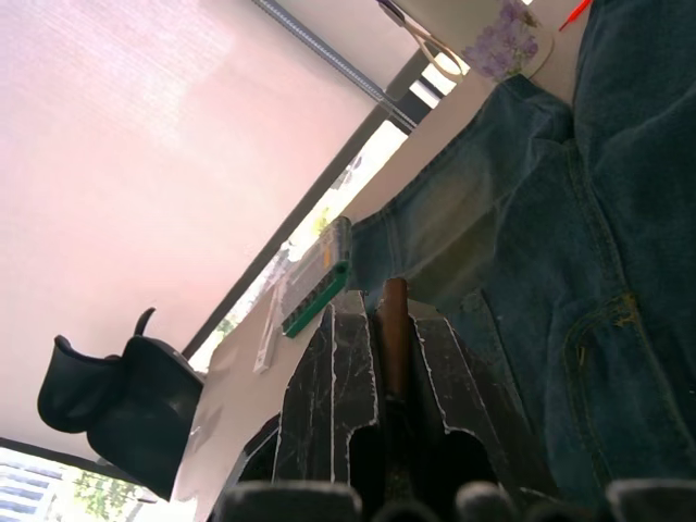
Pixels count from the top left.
Give the depth of the spot at pixel (402, 423) relative to the camera. (in centimetres)
6.9
Find the distance between the spot at pixel (634, 319) and the camera. (in centimetres)
20.1
How much distance separates the camera from the spot at pixel (164, 74) in centimetres?
75.3
So how far away from us is the spot at pixel (101, 232) in this picture in centimetres?
88.4
